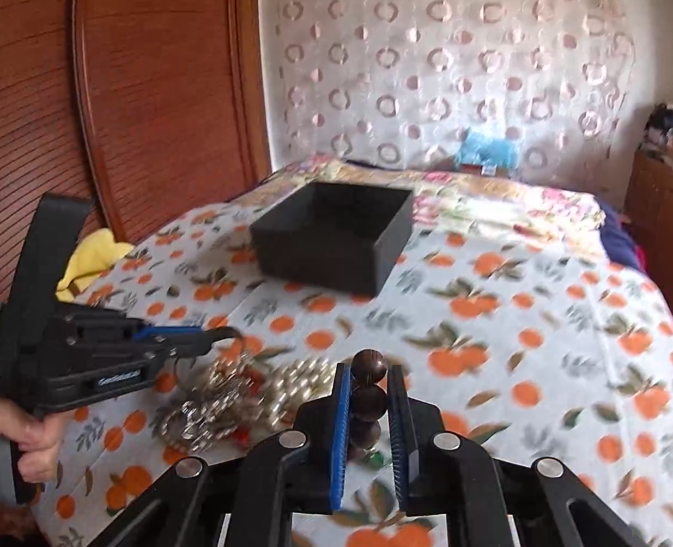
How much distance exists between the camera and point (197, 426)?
0.627ft

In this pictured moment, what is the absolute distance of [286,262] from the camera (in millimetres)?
313

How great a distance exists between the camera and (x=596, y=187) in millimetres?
1563

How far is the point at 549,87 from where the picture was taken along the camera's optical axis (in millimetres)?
1432

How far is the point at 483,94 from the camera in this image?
5.442 feet

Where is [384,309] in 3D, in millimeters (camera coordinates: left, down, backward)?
(-41, 31, -280)

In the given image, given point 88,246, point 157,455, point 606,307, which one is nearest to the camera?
point 157,455

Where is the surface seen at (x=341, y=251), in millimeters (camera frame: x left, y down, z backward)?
(-4, -18, -277)

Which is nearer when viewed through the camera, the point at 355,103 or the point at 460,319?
the point at 460,319

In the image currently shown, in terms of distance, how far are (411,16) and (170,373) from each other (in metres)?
2.130

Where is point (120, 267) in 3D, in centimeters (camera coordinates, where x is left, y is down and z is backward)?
(30.0, -1.2, -39.6)

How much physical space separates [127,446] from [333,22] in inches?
90.39

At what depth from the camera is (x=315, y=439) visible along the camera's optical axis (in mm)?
80

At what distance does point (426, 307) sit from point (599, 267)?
22.4cm

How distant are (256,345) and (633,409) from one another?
29.9 cm

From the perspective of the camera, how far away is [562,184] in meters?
1.665

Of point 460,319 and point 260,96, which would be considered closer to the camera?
point 460,319

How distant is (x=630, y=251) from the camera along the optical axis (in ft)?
2.646

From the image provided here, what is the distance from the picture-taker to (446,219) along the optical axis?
103.8 cm

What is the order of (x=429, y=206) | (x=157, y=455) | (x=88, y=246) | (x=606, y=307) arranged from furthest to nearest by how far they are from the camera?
(x=429, y=206) > (x=88, y=246) > (x=606, y=307) > (x=157, y=455)

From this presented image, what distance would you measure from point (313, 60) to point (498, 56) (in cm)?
116.2

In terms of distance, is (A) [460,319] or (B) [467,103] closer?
(A) [460,319]
